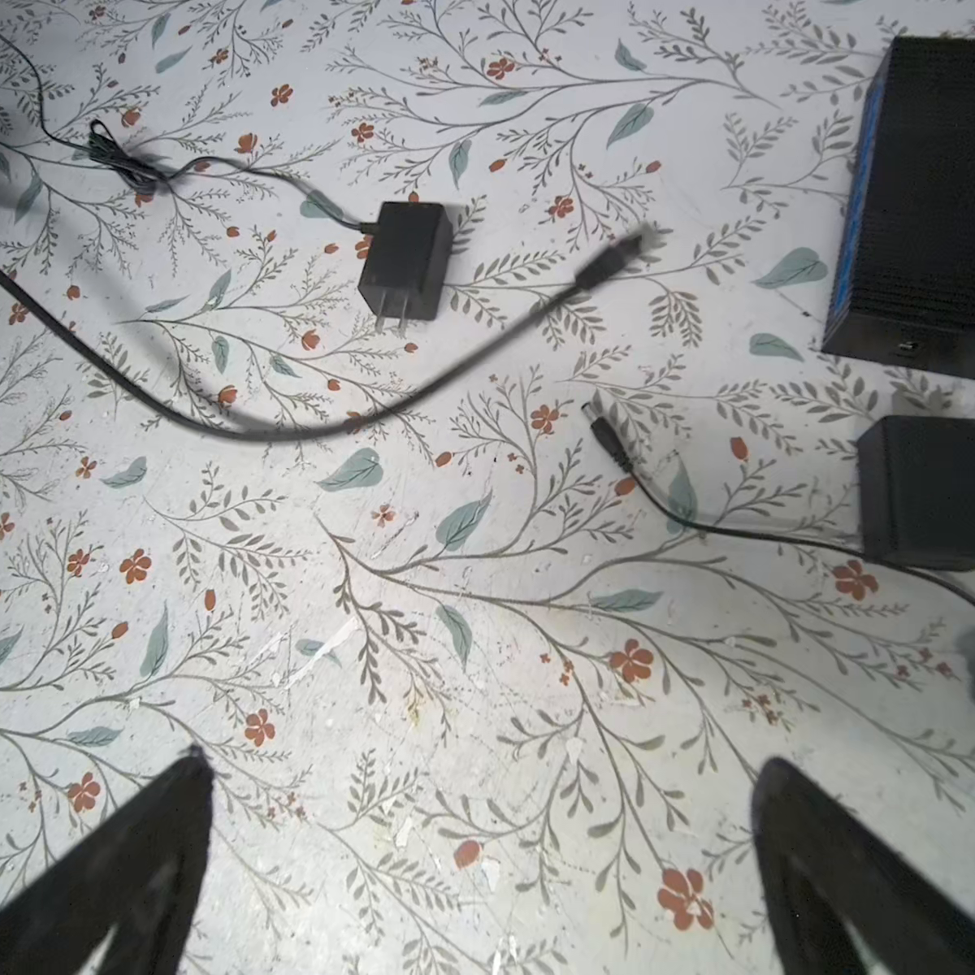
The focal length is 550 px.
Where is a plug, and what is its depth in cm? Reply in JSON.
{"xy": [410, 231], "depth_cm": 27.6}
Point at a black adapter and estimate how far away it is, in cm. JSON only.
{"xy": [930, 516], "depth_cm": 19.3}
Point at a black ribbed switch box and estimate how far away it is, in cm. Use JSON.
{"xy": [946, 238], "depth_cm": 22.1}
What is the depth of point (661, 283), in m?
0.267
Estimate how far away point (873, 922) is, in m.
0.069
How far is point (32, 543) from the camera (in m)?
0.294
